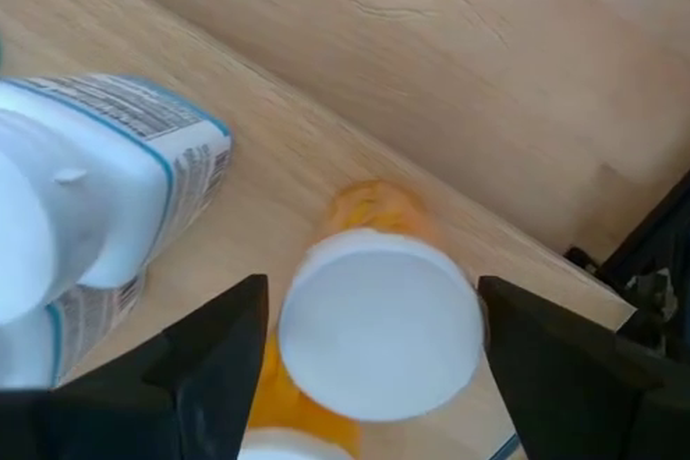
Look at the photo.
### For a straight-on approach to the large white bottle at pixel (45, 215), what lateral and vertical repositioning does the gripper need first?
Left 62 millimeters, then up 28 millimeters

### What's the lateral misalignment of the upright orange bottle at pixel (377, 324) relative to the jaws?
Left 2 millimeters

